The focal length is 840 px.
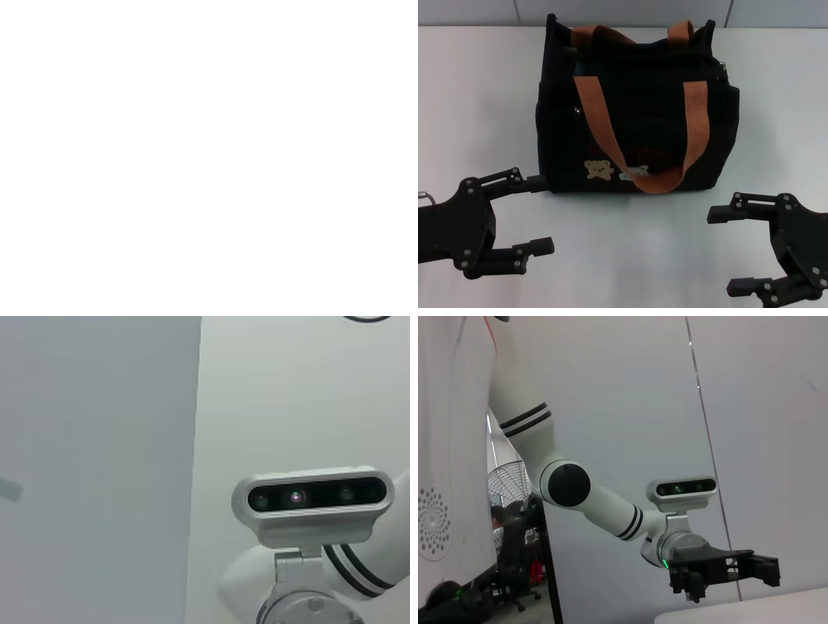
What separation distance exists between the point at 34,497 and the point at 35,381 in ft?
0.416

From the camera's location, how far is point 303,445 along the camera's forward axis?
2273 mm

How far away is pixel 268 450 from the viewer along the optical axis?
7.438 feet

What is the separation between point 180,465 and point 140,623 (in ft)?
0.573

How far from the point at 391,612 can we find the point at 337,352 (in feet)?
2.277

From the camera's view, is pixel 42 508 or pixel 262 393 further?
pixel 262 393

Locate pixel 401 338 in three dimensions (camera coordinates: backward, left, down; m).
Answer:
(-2.259, -0.499, -0.339)

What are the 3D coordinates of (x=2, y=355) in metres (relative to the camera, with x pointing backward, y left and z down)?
(-0.912, 0.223, -0.127)

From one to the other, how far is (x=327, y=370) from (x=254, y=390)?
19.5 centimetres

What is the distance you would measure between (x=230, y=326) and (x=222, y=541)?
0.567 metres

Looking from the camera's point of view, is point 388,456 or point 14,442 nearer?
point 14,442

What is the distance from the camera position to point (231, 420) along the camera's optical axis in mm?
2255

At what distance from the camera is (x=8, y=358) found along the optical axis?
91.2 centimetres

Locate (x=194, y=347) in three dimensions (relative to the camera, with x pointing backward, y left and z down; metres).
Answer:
(-0.911, 0.011, -0.132)

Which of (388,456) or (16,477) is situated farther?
(388,456)

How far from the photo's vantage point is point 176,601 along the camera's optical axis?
0.906 metres

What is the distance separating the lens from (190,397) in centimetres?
90.9

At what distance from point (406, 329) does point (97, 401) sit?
151.2cm

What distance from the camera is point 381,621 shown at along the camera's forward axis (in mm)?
2310

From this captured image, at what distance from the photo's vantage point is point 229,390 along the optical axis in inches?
88.60

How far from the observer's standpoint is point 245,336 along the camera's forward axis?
7.366 feet
